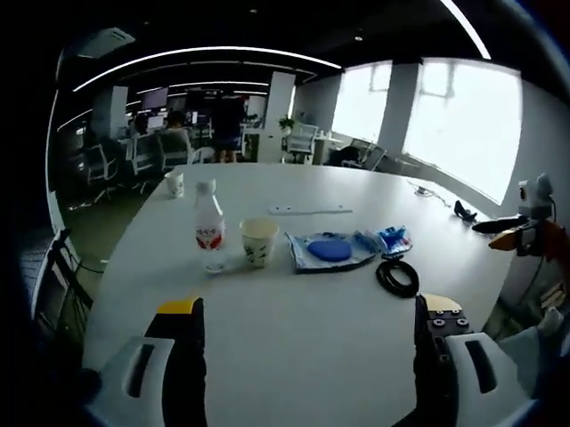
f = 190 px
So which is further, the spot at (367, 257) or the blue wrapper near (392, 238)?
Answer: The blue wrapper near (392, 238), it's more distant.
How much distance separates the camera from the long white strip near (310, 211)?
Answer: It's about 60.1 cm away.
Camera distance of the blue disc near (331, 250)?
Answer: Looks like 42.3 cm.
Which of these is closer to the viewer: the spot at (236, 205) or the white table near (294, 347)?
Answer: The white table near (294, 347), I think.
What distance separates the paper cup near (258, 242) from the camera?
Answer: It's about 31.6 cm away.
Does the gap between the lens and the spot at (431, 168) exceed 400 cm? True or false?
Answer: false
